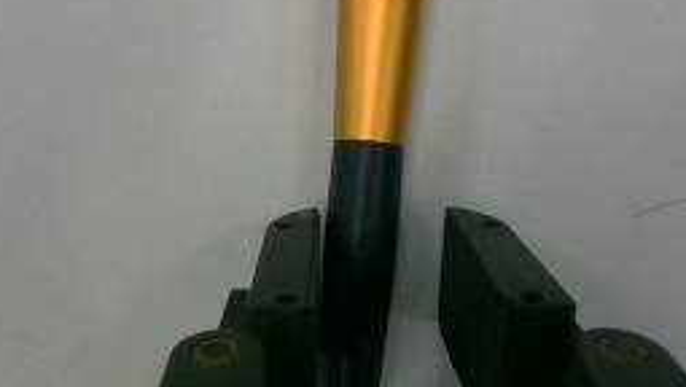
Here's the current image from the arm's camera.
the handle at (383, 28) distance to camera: 0.093 meters
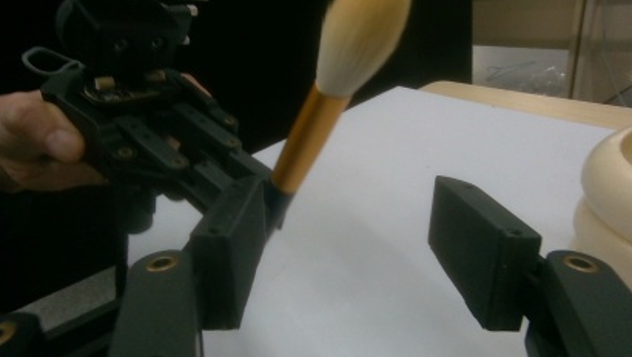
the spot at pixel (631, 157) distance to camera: 0.192 meters
